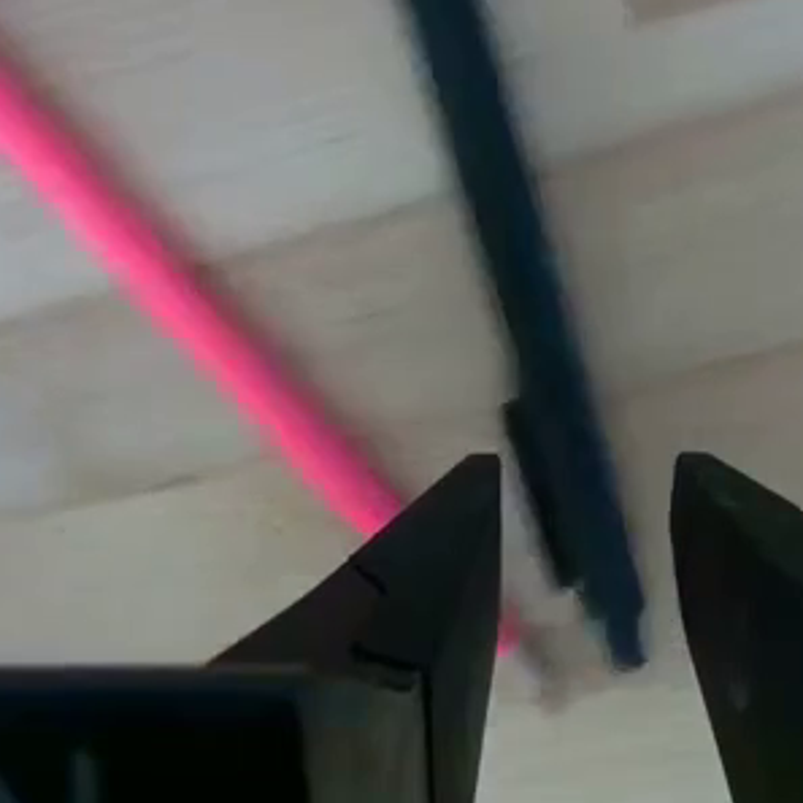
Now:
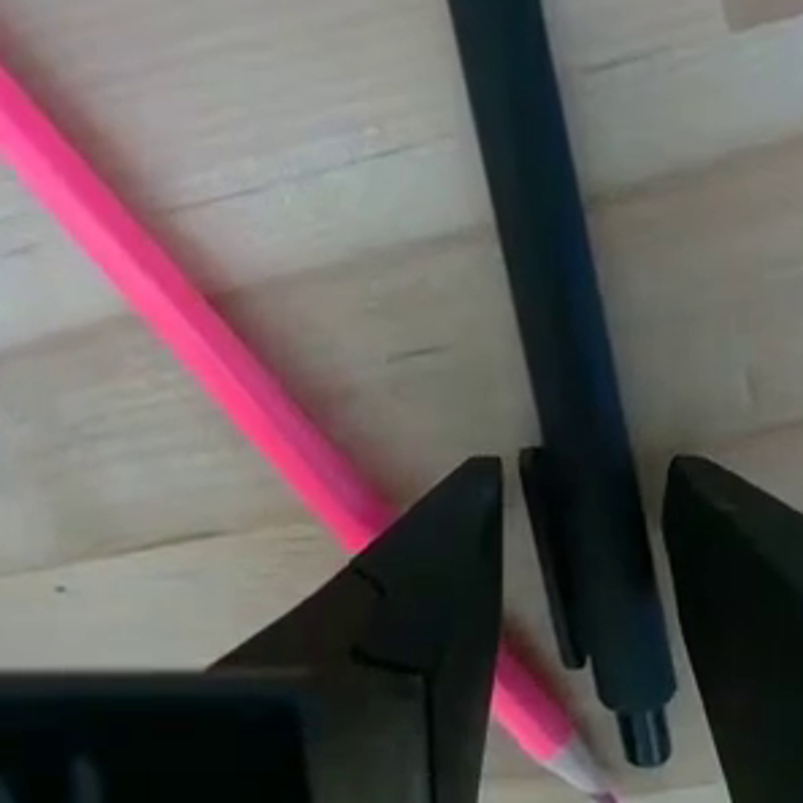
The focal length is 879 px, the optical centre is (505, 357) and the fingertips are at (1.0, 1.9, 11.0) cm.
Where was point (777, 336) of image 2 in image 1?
[693, 289]
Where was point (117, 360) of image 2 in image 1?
[108, 326]
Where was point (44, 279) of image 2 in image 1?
[42, 256]
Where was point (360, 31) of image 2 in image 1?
[315, 31]
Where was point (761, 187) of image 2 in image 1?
[668, 163]
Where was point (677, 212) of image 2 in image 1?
[600, 184]
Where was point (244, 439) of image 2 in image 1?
[224, 395]
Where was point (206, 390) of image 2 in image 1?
[189, 351]
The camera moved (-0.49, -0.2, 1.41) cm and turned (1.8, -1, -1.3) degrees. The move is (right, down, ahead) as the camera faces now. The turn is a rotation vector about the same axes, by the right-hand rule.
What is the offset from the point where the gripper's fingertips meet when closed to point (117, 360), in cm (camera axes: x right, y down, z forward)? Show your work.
Match in image 1: (108, 326)
Lens distortion: small, but the point shifts too little to triangulate reliably
Depth by eye ~ 10.4 cm
Right of the camera = (x - centre x) * depth / focal length = (117 - 505) * 10.4 / 879 = -4.6 cm
Down from the camera = (y - centre y) * depth / focal length = (360 - 357) * 10.4 / 879 = 0.0 cm
From the fingertips = (right, down, depth) - fingertips = (-4.6, 0.0, 10.4) - (1.0, 1.9, 11.0) = (-5.6, -1.9, -0.6) cm
If I closed now, would that point be between the fingertips? no
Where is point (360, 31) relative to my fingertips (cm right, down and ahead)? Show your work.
Match in image 1: (315, 31)
Lens distortion: small
Without the rotation = (315, 31) rotated by (-1.8, 1, 1.3) degrees = (340, 59)
Parallax in y = 59 - 31 = 28 px
Pixels from centre = 59 - 357 = -298 px
Depth = (focal length * move down - pixels from centre * move ahead) / parallax = (879 * (-0.2) - (-298) * 1.41) / 28 = (-175.8 - (-420.18)) / 28 = 244.38 / 28 = 8.7 cm
Right of the camera = (x - centre x) * depth / focal length = (360 - 505) * 8.7 / 879 = -1.4 cm
Down from the camera = (y - centre y) * depth / focal length = (31 - 357) * 8.7 / 879 = -3.2 cm
From the fingertips = (right, down, depth) - fingertips = (-1.4, -3.2, 8.7) - (1.0, 1.9, 11.0) = (-2.4, -5.1, -2.3) cm
If I closed now, would that point be between the fingertips? no
